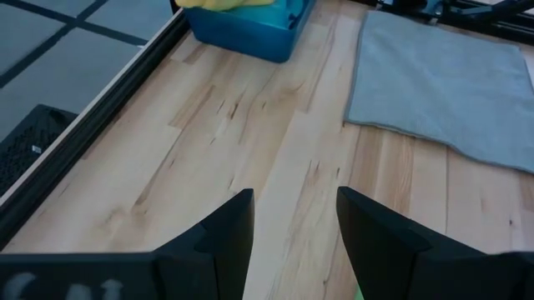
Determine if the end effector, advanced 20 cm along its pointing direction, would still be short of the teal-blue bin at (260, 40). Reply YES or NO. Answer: YES.
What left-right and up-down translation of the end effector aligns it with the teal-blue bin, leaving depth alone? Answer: Left by 2.5 cm, up by 7.7 cm.
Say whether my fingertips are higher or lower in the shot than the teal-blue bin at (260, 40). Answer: Lower.
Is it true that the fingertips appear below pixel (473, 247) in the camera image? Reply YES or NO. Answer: NO.
